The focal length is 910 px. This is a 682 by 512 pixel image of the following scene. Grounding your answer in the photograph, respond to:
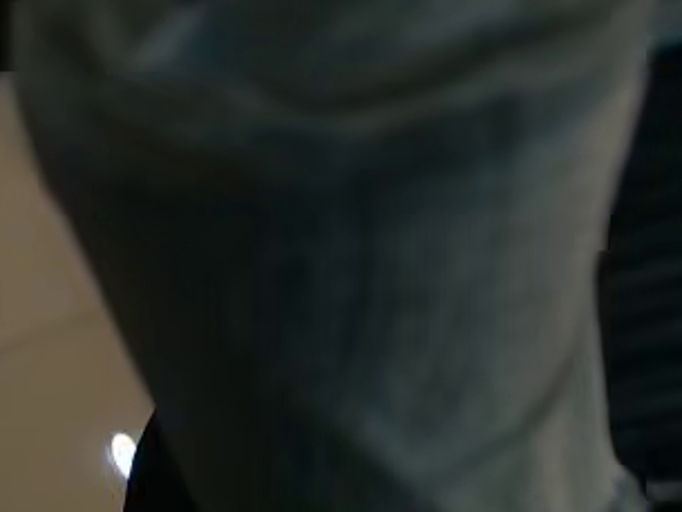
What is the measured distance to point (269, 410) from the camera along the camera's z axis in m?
0.087

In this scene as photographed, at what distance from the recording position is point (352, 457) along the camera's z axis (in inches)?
3.46

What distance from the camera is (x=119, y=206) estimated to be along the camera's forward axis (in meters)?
0.085

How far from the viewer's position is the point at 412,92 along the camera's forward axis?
74 mm

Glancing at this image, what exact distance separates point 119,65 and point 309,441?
1.54 inches

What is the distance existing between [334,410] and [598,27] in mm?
41

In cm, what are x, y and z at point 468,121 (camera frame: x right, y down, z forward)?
(1.0, -1.1, 7.4)

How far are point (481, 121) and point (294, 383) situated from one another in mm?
29

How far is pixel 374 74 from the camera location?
2.94 inches

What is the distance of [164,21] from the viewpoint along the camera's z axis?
0.080 m

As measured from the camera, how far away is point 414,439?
87 mm

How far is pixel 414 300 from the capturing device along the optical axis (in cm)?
8.1

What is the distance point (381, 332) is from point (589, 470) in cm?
3.1

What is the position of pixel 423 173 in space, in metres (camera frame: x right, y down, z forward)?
(0.007, -0.007, 0.076)

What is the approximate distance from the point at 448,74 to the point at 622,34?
0.016 m

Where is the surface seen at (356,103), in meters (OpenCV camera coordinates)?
(0.001, -0.012, 0.074)

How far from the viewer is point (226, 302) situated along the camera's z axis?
0.084 meters
